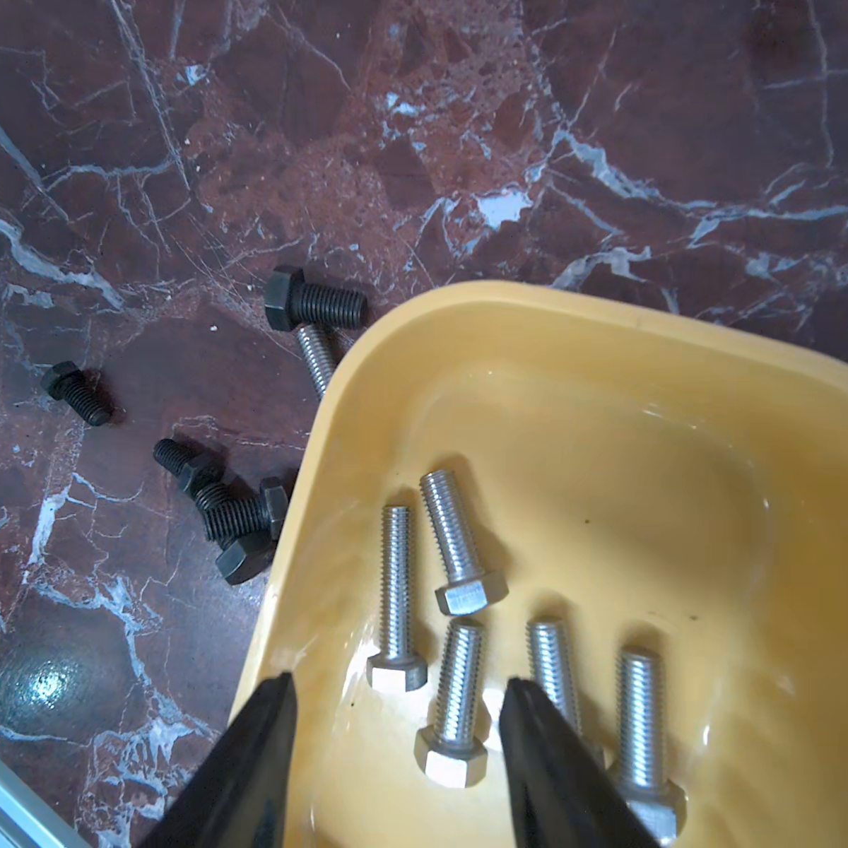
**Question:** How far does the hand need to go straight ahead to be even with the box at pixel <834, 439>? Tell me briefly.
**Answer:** 0.049 m or so.

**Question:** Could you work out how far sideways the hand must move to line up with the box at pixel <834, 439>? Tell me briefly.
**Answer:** For the box at pixel <834, 439>: 0.116 m right.

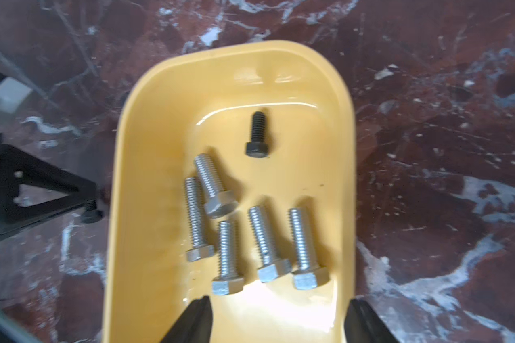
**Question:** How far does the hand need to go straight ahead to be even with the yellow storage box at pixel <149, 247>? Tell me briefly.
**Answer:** 0.098 m or so.

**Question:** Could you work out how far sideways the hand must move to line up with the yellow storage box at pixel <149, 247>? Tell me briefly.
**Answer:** For the yellow storage box at pixel <149, 247>: 0.101 m left.

